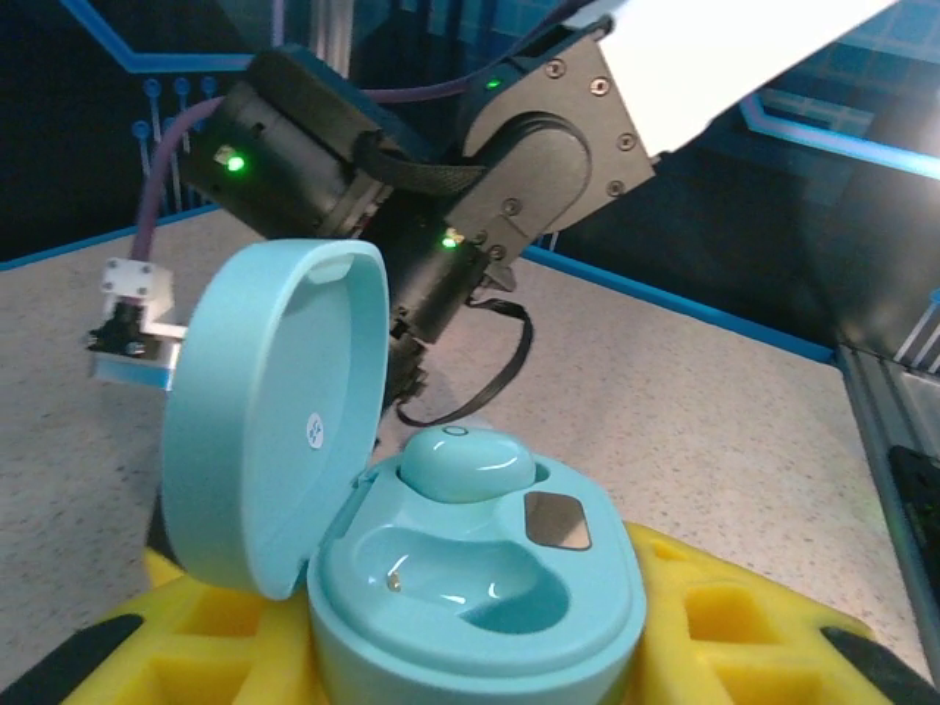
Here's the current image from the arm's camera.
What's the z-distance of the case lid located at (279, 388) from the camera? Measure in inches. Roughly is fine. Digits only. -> 3
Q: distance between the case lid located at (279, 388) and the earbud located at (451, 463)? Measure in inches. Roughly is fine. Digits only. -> 1
